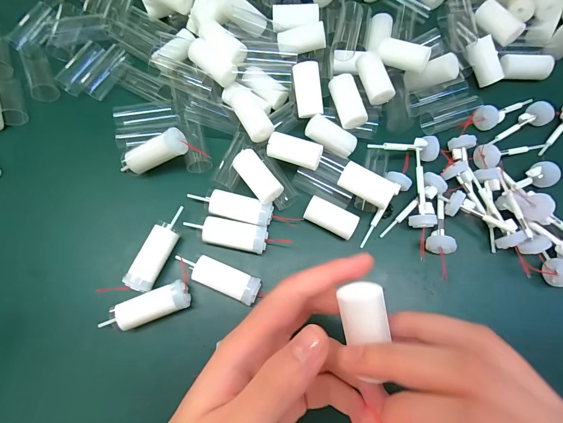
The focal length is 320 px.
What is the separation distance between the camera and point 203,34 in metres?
0.274

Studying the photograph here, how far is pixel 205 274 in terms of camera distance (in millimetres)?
233

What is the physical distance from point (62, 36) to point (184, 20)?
11.6cm

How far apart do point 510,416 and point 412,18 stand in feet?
1.076

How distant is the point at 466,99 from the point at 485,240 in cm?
12.5

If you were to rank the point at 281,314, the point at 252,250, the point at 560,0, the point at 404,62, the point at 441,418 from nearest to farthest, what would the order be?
1. the point at 441,418
2. the point at 281,314
3. the point at 252,250
4. the point at 404,62
5. the point at 560,0

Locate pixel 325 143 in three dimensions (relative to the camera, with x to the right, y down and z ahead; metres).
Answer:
(0.037, -0.056, 0.263)

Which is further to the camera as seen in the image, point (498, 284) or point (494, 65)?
point (494, 65)

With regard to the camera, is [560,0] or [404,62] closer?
[404,62]

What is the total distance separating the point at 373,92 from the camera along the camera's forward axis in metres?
0.261

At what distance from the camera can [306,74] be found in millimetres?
259

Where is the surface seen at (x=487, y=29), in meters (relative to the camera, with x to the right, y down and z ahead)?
(0.185, -0.163, 0.287)

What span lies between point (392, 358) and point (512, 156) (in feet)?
0.800

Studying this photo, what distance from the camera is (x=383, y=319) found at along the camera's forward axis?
142mm

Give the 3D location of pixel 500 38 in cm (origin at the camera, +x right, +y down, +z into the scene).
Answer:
(19.5, -15.3, 28.4)

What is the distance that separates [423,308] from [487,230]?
0.085 meters

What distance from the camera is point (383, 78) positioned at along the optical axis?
0.865 ft

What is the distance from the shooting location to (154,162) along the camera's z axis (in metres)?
0.259

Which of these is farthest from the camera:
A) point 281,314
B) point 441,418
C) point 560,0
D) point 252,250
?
point 560,0

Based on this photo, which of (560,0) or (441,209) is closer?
(441,209)

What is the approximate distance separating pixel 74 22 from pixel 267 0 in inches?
7.49

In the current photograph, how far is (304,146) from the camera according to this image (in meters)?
0.246

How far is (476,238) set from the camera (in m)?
0.260
